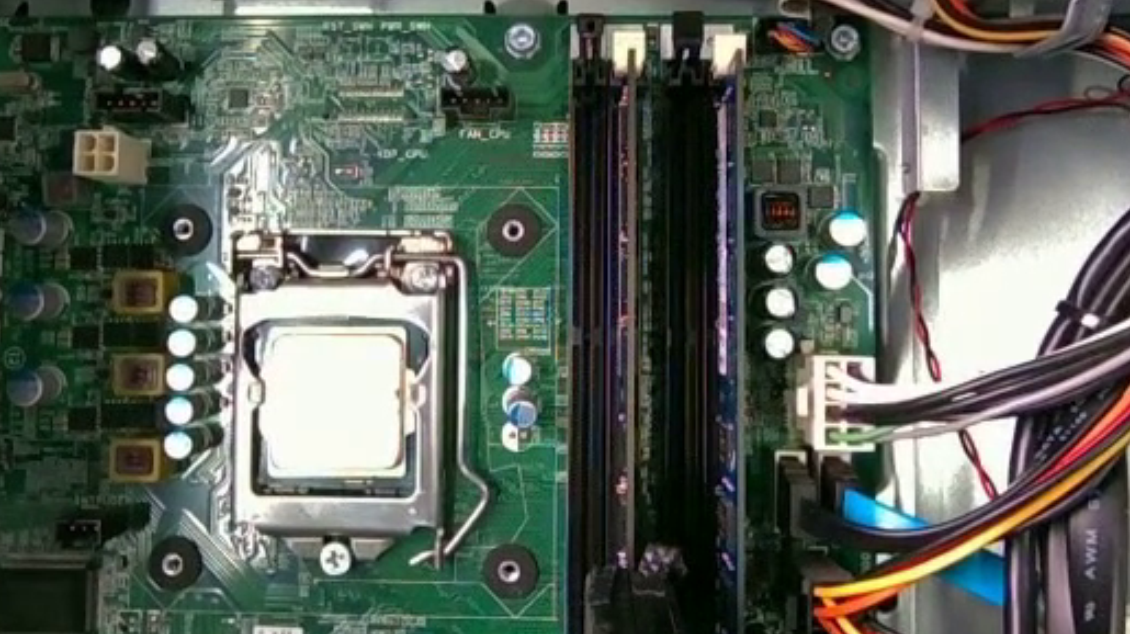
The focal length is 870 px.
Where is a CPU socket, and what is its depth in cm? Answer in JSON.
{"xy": [349, 343], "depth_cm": 19.0}
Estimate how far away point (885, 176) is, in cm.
20.5
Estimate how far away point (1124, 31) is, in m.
0.166
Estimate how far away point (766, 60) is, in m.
0.198
